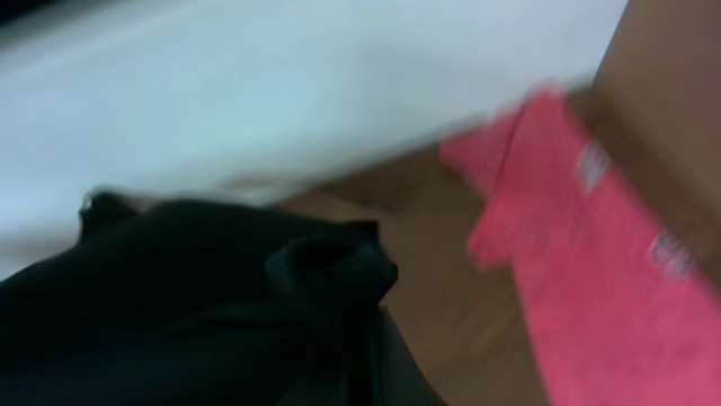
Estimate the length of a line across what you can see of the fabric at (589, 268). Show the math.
Actual size ≈ 21.2 cm
Opposite edges: (523, 304), (662, 229)
Size in the image = √((662 - 523)² + (304 - 229)²) = 158 px
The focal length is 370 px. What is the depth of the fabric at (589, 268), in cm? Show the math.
Depth = focal length × actual size / size in the image = 370 × 21.2 / 158 = 49.6 cm
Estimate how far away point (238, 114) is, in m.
0.479
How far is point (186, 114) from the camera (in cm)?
45.8
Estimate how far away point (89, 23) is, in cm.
35.4
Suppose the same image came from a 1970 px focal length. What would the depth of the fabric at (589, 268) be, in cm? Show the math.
Depth = focal length × actual size / size in the image = 1970 × 21.2 / 158 = 264.3 cm
